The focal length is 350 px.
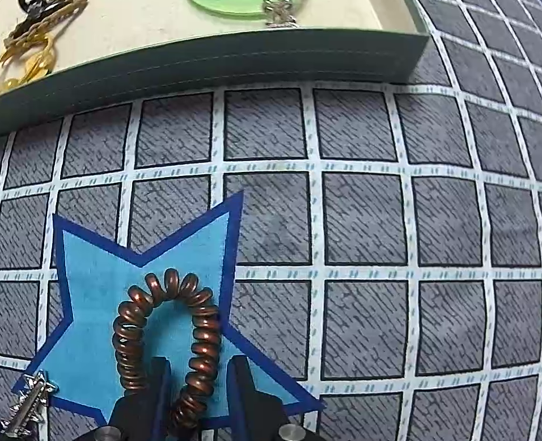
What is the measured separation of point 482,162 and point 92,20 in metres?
0.222

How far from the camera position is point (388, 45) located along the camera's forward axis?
0.127 m

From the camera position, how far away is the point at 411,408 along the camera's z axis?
116 millimetres

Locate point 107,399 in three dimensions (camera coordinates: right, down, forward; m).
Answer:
(-0.065, 0.072, 0.116)

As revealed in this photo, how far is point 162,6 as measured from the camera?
6.56 inches

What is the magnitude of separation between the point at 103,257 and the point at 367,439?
0.130 m

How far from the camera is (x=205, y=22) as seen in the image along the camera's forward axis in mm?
162

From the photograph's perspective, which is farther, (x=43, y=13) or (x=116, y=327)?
(x=43, y=13)

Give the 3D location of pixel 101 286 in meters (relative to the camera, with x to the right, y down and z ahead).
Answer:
(-0.069, 0.026, 0.129)

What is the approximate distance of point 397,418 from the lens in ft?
0.375

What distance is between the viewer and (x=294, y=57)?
13.5 cm

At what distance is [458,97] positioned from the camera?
152mm

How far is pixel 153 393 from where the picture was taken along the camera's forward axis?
87 millimetres

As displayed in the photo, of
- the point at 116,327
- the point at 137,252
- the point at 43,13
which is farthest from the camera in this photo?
the point at 43,13

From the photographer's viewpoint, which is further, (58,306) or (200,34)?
(200,34)

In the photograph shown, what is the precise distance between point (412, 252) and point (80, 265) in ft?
0.451

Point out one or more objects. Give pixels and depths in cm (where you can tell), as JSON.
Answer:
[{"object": "copper spiral hair tie", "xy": [172, 342]}, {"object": "tray", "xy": [183, 64], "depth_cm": 13.2}]

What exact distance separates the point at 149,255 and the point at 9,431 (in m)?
0.102
